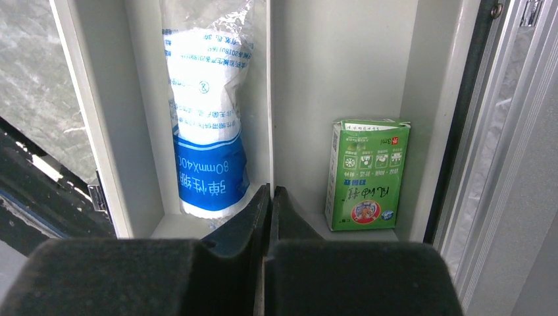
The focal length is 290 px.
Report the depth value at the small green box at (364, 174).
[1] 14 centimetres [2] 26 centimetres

1

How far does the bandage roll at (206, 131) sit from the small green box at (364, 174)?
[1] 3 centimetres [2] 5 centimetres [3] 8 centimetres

3

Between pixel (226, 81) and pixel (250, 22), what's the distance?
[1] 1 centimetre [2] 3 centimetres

2

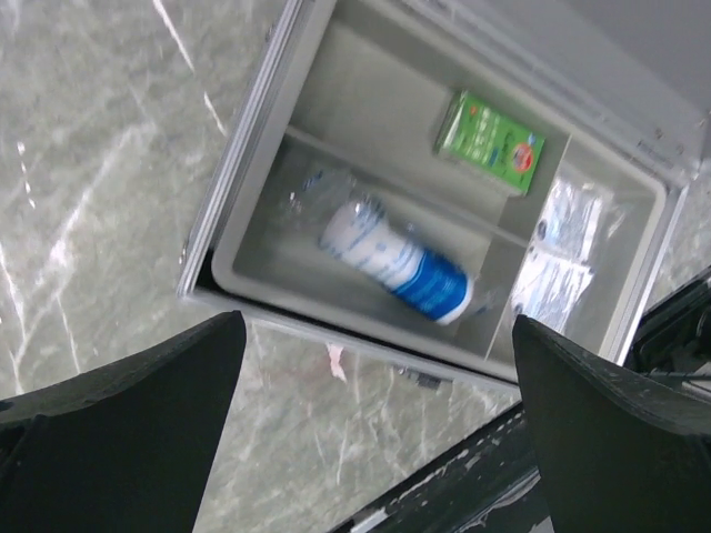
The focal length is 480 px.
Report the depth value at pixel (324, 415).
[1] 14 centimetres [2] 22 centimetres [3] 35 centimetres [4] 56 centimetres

3

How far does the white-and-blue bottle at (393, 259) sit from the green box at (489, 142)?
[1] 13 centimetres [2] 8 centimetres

2

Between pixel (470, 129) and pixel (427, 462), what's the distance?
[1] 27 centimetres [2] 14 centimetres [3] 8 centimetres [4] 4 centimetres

1

